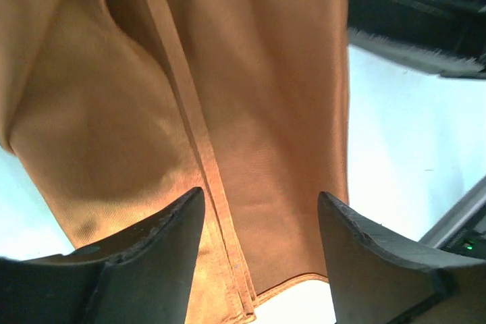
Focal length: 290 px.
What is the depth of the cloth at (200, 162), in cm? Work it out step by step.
Physical span: about 17.6 cm
Endpoints: (21, 162), (345, 162)
Span in the image = 345 - 21 = 324 px
Distance from the camera = focal length * physical span / span in the image = 290 * 17.6 / 324 = 15.8 cm
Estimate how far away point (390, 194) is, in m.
0.269
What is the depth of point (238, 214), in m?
0.197
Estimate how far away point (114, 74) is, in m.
0.138
